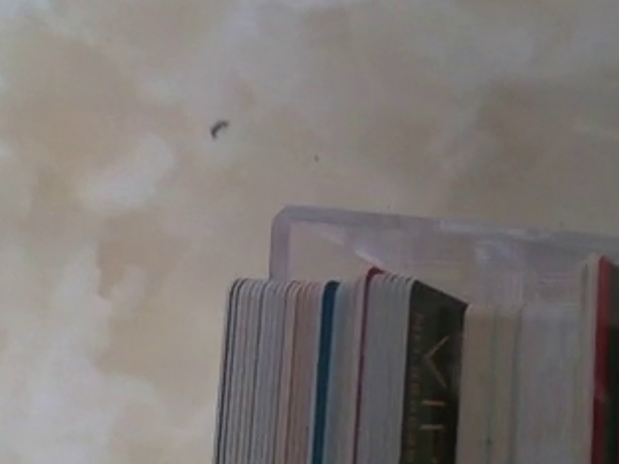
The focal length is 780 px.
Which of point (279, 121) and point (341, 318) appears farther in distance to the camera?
point (279, 121)

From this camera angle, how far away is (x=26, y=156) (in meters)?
0.202

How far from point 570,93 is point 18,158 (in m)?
0.139

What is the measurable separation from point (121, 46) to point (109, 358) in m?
0.080

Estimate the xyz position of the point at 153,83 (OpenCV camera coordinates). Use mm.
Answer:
(-40, -37, 202)

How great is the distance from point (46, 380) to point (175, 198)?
0.180ft

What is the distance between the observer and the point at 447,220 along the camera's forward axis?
0.615ft

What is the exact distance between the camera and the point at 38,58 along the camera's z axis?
0.680ft

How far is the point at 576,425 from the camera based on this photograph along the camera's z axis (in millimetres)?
109

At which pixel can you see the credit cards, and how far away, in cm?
(614, 419), 11.4 cm

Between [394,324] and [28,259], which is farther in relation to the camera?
[28,259]

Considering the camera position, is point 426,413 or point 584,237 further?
point 584,237

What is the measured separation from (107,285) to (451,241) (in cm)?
8.5

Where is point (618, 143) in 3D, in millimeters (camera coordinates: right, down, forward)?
(74, -21, 187)

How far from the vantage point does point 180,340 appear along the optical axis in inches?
7.40

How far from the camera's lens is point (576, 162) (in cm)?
18.7

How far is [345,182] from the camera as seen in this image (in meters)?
0.192

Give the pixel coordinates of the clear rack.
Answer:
(554, 245)

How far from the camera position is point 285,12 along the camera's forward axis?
0.203 meters
